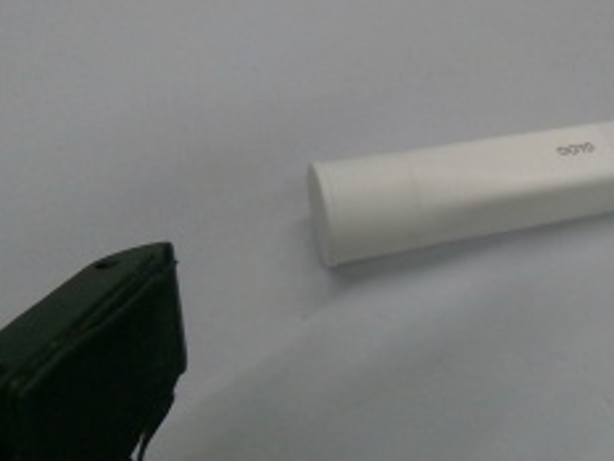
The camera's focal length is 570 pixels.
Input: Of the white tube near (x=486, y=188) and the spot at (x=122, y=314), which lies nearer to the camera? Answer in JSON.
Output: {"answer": "spot at (x=122, y=314)"}
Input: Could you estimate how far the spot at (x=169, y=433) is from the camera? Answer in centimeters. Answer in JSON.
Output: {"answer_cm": 12.5}
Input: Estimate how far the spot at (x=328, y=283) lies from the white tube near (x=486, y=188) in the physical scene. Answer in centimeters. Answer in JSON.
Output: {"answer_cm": 4.5}
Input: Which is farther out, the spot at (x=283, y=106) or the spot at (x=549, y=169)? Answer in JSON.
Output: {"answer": "spot at (x=283, y=106)"}
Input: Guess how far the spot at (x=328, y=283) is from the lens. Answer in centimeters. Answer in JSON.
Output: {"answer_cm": 14.4}
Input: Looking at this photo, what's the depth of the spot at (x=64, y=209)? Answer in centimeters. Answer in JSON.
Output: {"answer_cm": 15.7}
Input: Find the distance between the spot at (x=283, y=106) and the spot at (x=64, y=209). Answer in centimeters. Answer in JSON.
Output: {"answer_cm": 6.6}
